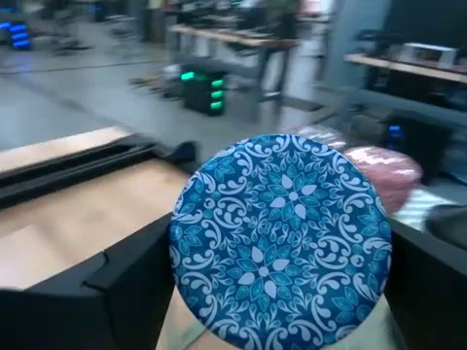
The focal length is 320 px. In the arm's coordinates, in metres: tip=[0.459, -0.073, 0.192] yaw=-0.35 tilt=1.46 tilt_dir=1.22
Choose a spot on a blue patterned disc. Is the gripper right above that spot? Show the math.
Blue patterned disc: at (281, 228)
Going straight down, the gripper lands at: (279, 226)
Error right in the image ≈ -0.002 m
Error up in the image ≈ -0.019 m
Image right, in the arm's axes = (cos(yaw), sin(yaw)) = (cos(-0.35), sin(-0.35)) = (0.939, -0.343)
Image up, in the arm's axes = (-sin(yaw), cos(yaw)) = (0.343, 0.939)
Move = error right × image right + error up × image up = -0.002 × (0.939, -0.343) + (-0.019) × (0.343, 0.939) = (-0.008, -0.017) m
New position = tip + move = (0.459, -0.073) + (-0.008, -0.017) = (0.451, -0.090) m
Length of the move = √((-0.008)² + (-0.017)²) = 0.019 m
Lined up (within 0.02 m)? 0.019 < 0.02, so yes
